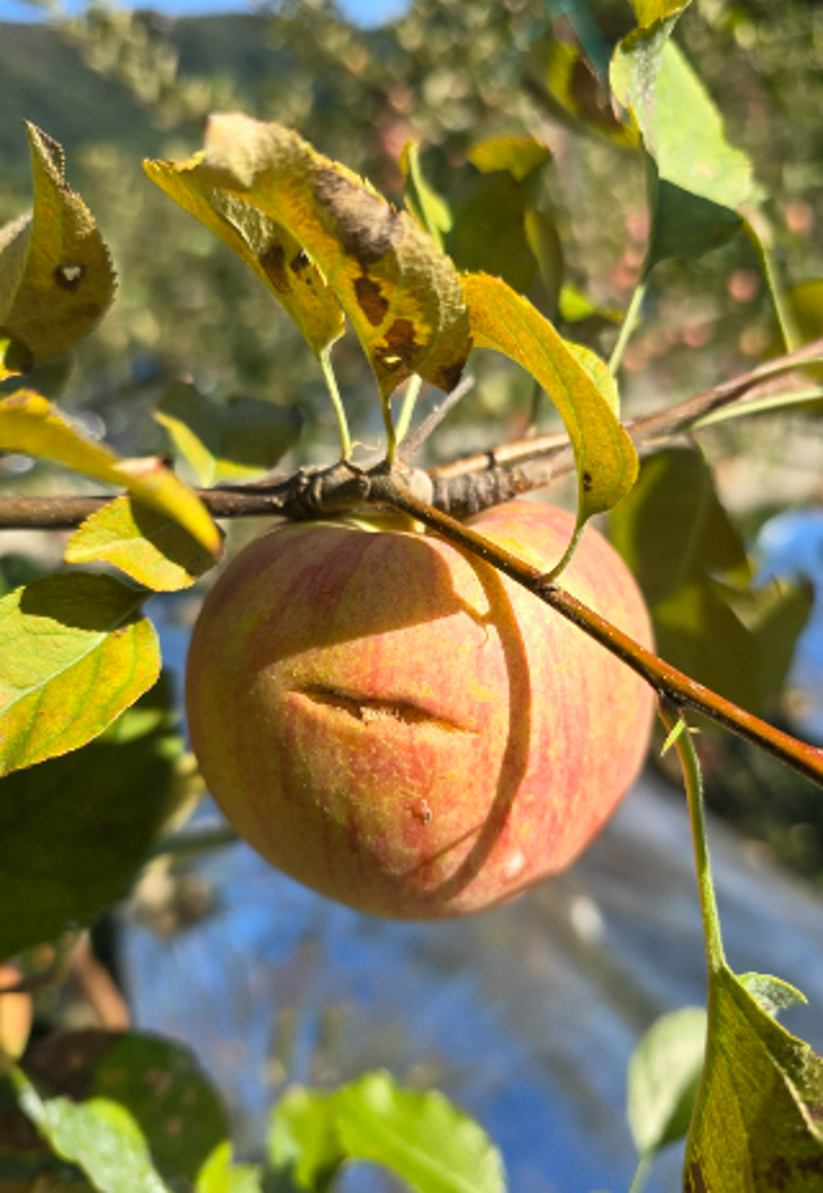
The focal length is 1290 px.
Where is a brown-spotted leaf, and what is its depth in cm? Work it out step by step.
Pixel: (348, 248)
Edges: (219, 116), (464, 363)
Apparent span = sqrt((464 - 219)^2 + (363 - 116)^2) = 348 px
True span: about 5.1 cm
Distance = focal length * true span / apparent span = 1290 * 5.1 / 348 = 18.9 cm
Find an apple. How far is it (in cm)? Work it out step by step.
Pixel: (415, 708)
Edges: (189, 698), (646, 718)
Apparent span = sqrt((646 - 189)^2 + (718 - 698)^2) = 457 px
True span: about 8.2 cm
Distance = focal length * true span / apparent span = 1290 * 8.2 / 457 = 23.1 cm
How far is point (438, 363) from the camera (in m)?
0.210
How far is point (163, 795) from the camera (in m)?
0.311
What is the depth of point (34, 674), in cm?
20.7
